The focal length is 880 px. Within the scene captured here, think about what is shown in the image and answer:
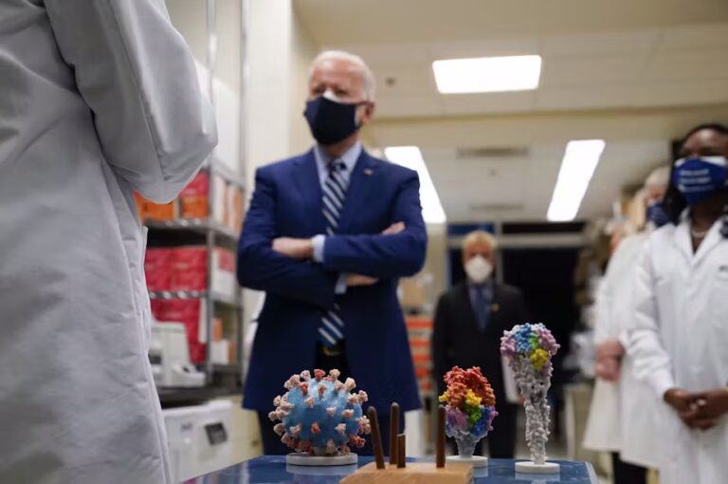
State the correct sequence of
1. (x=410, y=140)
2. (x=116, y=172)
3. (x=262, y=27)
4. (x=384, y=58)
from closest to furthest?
(x=116, y=172) → (x=262, y=27) → (x=384, y=58) → (x=410, y=140)

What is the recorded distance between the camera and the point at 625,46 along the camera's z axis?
18.5 ft

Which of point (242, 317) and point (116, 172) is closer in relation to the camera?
point (116, 172)

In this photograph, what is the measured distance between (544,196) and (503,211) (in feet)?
2.47

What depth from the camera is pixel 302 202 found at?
1.98m

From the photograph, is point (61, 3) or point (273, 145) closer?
point (61, 3)

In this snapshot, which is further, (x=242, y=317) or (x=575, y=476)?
(x=242, y=317)

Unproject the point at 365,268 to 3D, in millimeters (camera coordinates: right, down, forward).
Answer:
(3, 57, 1904)

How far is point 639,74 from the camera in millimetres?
6125

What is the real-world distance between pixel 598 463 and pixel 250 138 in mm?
4705

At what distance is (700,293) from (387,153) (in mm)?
4507

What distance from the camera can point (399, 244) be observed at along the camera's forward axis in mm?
1946

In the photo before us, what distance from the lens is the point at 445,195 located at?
26.0 ft

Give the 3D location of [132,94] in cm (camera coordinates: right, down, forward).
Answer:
(-31, -20, 116)

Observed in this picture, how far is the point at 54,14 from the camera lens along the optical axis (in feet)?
3.83

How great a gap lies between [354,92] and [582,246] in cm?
972

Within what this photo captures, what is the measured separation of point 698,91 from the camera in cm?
594

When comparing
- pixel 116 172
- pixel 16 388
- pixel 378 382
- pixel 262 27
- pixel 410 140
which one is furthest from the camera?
pixel 410 140

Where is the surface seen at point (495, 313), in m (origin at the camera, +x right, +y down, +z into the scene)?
(0.51, 0.28, 3.37)

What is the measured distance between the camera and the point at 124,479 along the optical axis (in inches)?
42.2

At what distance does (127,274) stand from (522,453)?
2.06ft

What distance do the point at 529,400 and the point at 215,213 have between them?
309 centimetres

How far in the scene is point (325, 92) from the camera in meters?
2.12
